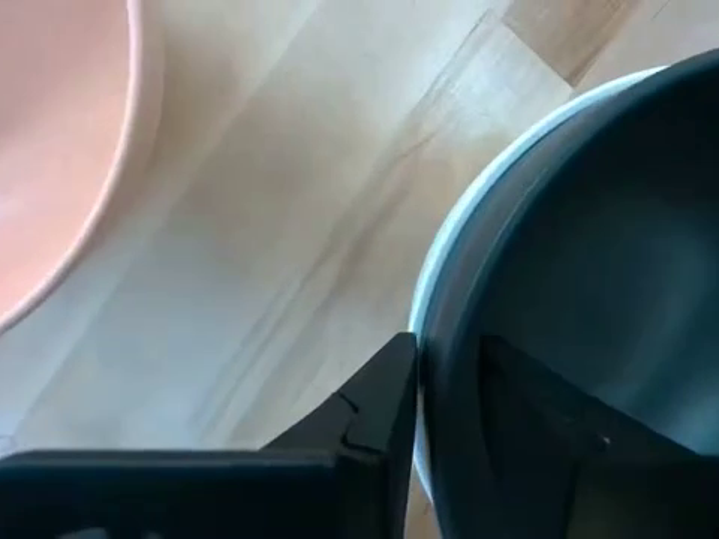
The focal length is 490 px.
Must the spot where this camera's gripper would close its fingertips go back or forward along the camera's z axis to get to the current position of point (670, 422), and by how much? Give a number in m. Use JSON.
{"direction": "forward", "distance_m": 0.031}

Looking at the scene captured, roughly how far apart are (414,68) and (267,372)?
0.13m

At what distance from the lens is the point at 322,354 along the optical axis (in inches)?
7.55

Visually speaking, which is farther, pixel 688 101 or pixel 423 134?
pixel 423 134

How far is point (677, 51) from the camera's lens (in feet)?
0.59

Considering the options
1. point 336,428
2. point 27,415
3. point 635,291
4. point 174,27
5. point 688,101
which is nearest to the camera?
point 336,428

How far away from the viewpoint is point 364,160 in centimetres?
17.9

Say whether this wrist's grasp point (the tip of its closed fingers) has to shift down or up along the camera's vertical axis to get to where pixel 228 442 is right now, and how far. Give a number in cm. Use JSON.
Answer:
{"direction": "down", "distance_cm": 4.8}

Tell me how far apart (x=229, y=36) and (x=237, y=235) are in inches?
2.66

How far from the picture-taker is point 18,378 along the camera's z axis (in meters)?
0.18

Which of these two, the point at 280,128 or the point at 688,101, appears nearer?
the point at 688,101

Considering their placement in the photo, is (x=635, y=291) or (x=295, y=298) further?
(x=295, y=298)

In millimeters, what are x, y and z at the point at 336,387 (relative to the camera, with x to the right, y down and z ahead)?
(-9, 47, 195)

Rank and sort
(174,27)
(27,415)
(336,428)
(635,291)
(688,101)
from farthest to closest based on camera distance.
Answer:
(27,415)
(174,27)
(635,291)
(688,101)
(336,428)

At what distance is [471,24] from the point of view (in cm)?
17.3

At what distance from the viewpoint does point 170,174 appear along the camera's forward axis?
17.5cm

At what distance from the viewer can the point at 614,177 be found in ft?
0.40

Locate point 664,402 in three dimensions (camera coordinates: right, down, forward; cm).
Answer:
(9.4, 4.1, 13.9)

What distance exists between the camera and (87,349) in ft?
0.61

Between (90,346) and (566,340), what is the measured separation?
0.539 ft

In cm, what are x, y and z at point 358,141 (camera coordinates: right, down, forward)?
(0.0, -4.7, 17.8)

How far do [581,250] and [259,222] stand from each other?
111mm

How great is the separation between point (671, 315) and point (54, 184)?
0.20 metres

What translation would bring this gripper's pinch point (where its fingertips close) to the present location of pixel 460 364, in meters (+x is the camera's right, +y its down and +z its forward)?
(-0.003, -0.002, -0.018)

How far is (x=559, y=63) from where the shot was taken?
0.18m

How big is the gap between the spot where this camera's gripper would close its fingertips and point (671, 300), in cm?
7.7
